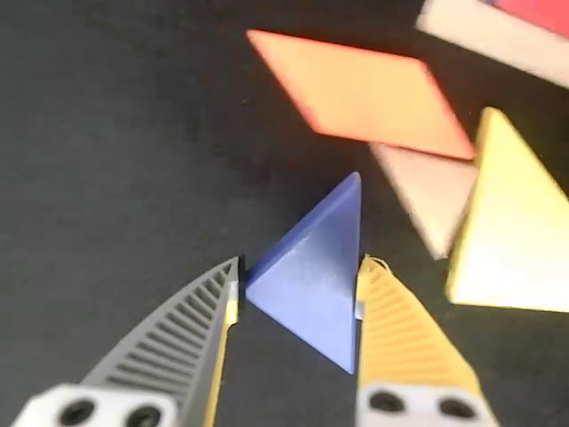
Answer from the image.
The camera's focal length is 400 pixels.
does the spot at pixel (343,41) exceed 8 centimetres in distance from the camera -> yes
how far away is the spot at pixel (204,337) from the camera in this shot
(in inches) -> ~3.7 inches
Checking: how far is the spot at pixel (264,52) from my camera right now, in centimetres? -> ~12.6 centimetres
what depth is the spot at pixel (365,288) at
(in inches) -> ~4.5 inches
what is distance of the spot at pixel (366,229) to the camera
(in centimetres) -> ~14.5 centimetres
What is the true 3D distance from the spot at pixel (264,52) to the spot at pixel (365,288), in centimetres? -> ~7.8 centimetres
